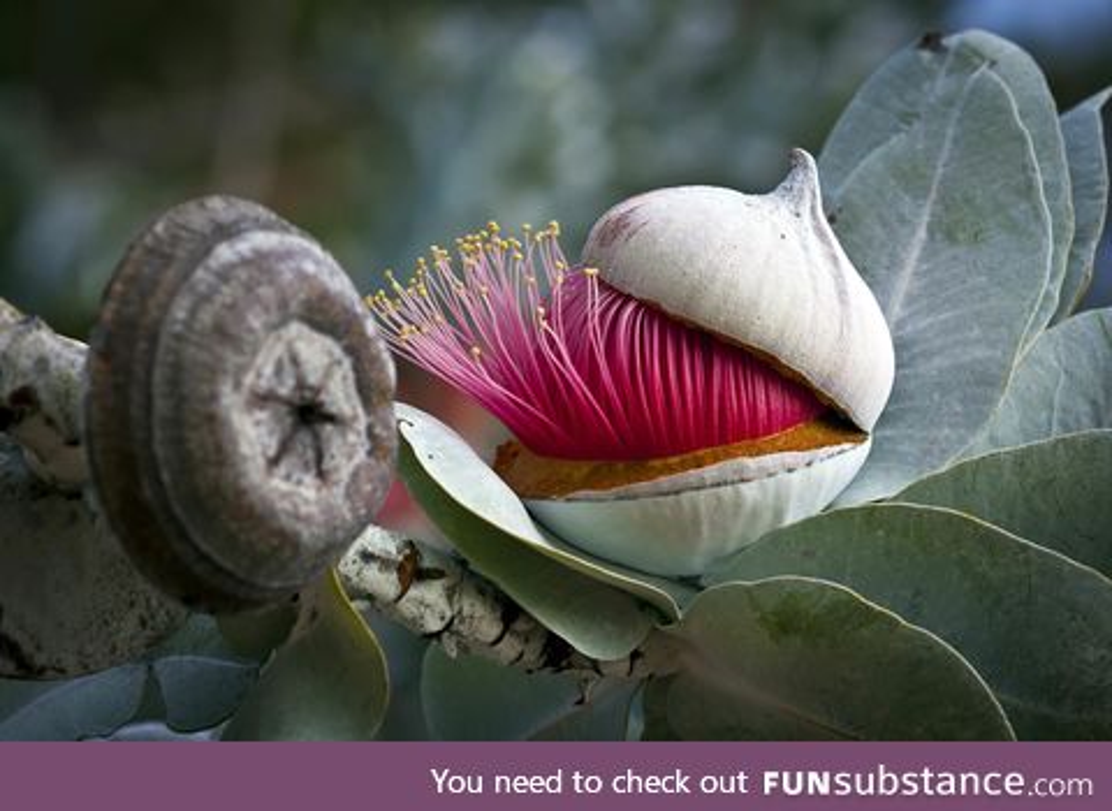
Operator: From the image, estimate how long the cream bud cap really is. Give it in centimeters.
Robot: 4.4
Operator: Depth of the eucalyptus leaf at column 941, row 246 from the viewer? Give it in centimeters.
Robot: 43.7
Operator: Need depth of the cream bud cap from the camera. Give it in centimeters.
Robot: 38.6
